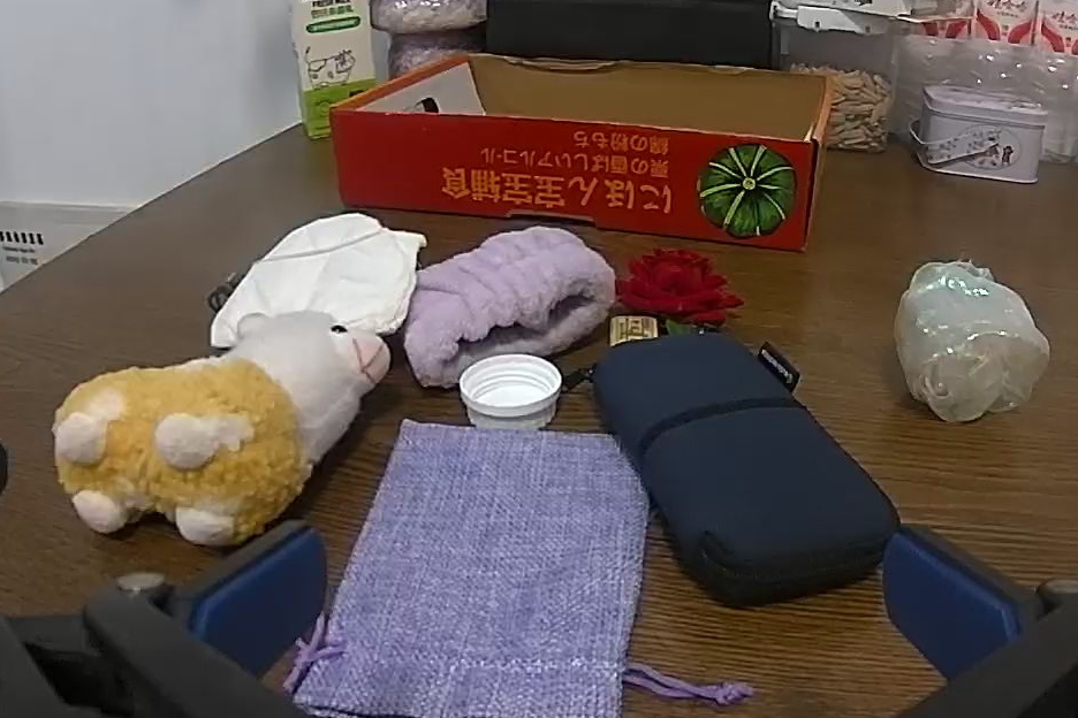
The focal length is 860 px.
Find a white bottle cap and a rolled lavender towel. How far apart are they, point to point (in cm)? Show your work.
White bottle cap: at (509, 392), depth ≈ 34.1 cm
Rolled lavender towel: at (509, 300), depth ≈ 35.8 cm
Gap in the image plane ≈ 3.7 cm
Depth gap = 35.8 − 34.1 = 1.7 cm
Straight-line distance = √(gap in the image plane² + depth gap²) = √(3.7² + 1.7²) = 4.1 cm
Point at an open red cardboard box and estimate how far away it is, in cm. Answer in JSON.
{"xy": [578, 180], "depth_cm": 52.3}
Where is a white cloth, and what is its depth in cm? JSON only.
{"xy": [331, 277], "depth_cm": 38.1}
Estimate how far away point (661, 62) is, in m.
0.703
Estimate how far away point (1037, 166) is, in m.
0.658
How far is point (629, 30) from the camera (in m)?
0.707
